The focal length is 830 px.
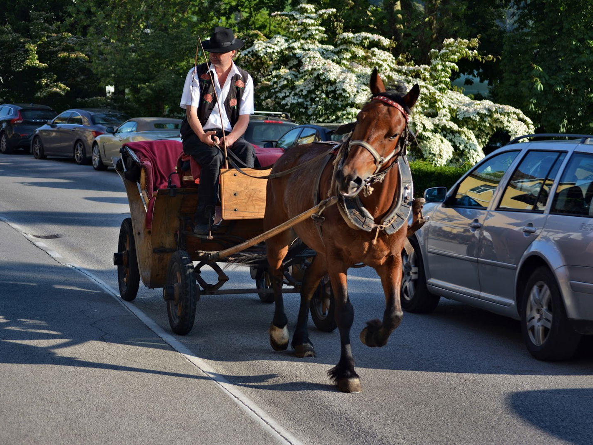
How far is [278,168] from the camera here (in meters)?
7.31

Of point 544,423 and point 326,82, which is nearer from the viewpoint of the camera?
point 544,423

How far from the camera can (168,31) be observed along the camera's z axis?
117ft

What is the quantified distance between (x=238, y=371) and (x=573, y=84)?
75.3 ft

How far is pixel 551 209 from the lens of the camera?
687cm

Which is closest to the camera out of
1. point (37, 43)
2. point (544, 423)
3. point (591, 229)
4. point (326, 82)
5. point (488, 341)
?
point (544, 423)

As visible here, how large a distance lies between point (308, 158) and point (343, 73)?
16.6 metres

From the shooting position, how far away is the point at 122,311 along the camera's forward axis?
8.35m

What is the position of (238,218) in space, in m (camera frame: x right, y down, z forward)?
(-0.53, -0.04, 7.52)

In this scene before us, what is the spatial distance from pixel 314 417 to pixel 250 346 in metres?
1.91

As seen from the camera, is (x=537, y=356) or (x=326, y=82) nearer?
(x=537, y=356)

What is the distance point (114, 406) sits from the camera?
5447 millimetres

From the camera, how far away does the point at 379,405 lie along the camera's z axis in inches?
220

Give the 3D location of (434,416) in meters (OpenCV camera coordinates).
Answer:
(0.89, 1.25, 5.36)

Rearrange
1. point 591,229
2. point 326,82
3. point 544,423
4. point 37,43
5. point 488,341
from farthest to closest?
point 37,43, point 326,82, point 488,341, point 591,229, point 544,423

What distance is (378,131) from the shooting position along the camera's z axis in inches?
210

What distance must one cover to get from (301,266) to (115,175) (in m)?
16.2

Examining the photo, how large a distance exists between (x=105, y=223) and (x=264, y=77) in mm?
13489

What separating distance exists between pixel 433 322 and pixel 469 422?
10.1ft

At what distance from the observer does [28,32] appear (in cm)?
4595

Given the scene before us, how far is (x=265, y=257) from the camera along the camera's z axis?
7582 mm

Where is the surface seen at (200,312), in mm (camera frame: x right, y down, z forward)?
(-976, 919, 8465)
